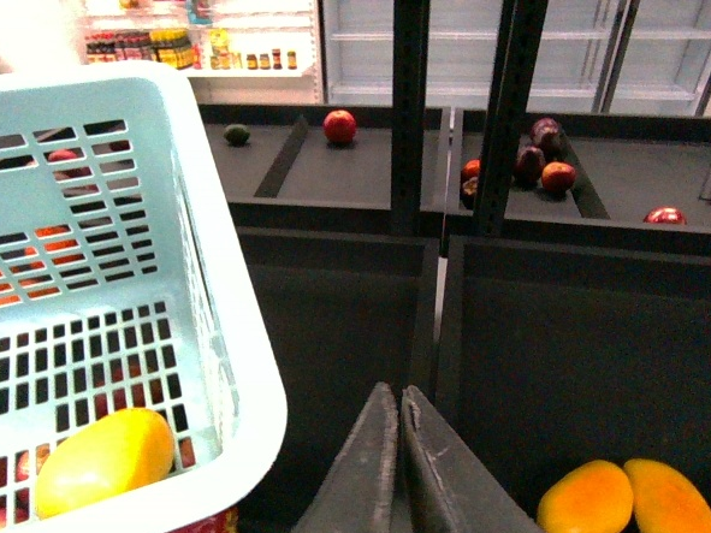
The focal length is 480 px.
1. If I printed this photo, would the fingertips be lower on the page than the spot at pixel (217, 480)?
No.
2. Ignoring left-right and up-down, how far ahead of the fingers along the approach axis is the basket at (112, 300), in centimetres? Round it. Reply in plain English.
Close to 28 centimetres.
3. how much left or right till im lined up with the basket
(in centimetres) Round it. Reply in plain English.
From here, 22 centimetres left.
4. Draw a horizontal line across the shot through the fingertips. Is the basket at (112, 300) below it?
No.
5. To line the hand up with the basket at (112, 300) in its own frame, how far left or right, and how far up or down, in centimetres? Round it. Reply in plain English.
Go 22 centimetres left and 14 centimetres down.
